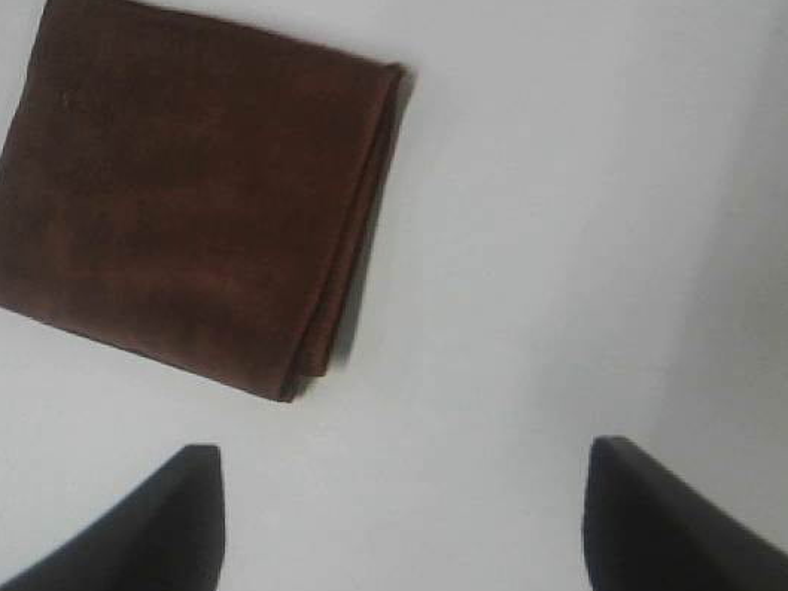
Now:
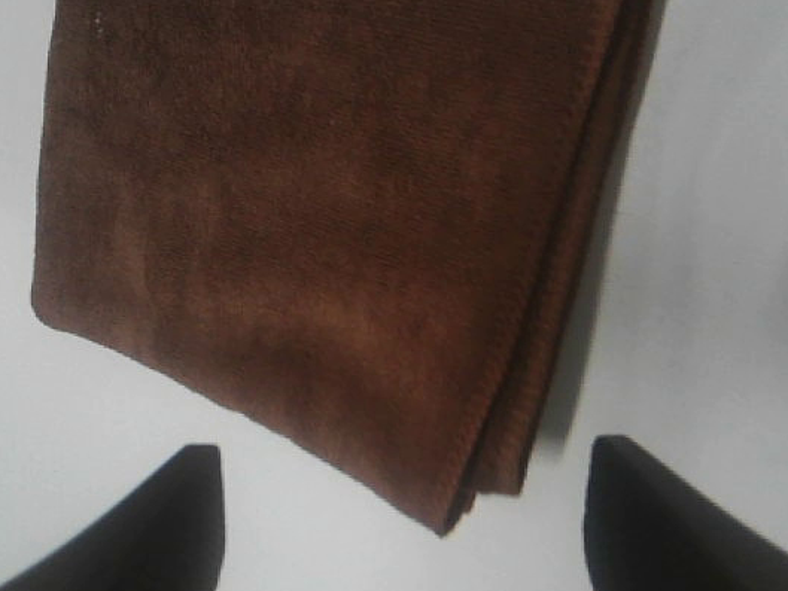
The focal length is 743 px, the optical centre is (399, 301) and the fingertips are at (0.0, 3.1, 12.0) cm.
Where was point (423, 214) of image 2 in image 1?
[274, 217]
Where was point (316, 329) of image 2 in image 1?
[197, 287]
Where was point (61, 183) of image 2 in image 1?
[10, 197]
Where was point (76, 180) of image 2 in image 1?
[23, 195]
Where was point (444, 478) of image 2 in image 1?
[280, 362]
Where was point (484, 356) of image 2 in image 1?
[307, 293]
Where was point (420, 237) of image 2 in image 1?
[271, 229]
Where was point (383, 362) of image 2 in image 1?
[243, 303]
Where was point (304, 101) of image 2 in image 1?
[203, 153]
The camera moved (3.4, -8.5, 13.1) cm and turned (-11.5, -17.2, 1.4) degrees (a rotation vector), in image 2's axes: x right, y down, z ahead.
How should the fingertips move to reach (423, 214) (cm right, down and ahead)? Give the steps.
Same point in image 1: (274, 217)
Lens distortion: small
Corrected for the turn = (274, 217) rotated by (11.5, 17.2, -1.4) degrees = (495, 61)
Shift in y = 61 - 214 = -153 px
Pixels from centre = 61 - 301 = -240 px
Depth = (focal length * move down - pixels from centre * move ahead) / shift = (743 * (-8.5) - (-240) * 13.1) / (-153) = (-6315.5 - (-3144)) / (-153) = -3171.5 / (-153) = 20.7 cm
Right of the camera = (x - centre x) * depth / focal length = (423 - 399) * 20.7 / 743 = 0.7 cm
Down from the camera = (y - centre y) * depth / focal length = (214 - 301) * 20.7 / 743 = -2.4 cm
Offset = (right, down, depth) - fingertips = (0.7, -2.4, 20.7) - (0.0, 3.1, 12.0) = (0.7, -5.5, 8.7) cm
Would the fingertips close on that exact spot? no
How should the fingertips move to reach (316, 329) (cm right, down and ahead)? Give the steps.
Same point in image 1: (197, 287)
Lens distortion: small
Corrected for the turn = (197, 287) rotated by (11.5, 17.2, -1.4) degrees = (421, 140)
Shift in y = 140 - 329 = -189 px
Pixels from centre = 140 - 301 = -161 px
Depth = (focal length * move down - pixels from centre * move ahead) / shift = (743 * (-8.5) - (-161) * 13.1) / (-189) = (-6315.5 - (-2109.1)) / (-189) = -4206.4 / (-189) = 22.3 cm
Right of the camera = (x - centre x) * depth / focal length = (316 - 399) * 22.3 / 743 = -2.5 cm
Down from the camera = (y - centre y) * depth / focal length = (329 - 301) * 22.3 / 743 = 0.8 cm
Offset = (right, down, depth) - fingertips = (-2.5, 0.8, 22.3) - (0.0, 3.1, 12.0) = (-2.5, -2.3, 10.3) cm
Would the fingertips close on that exact spot? no
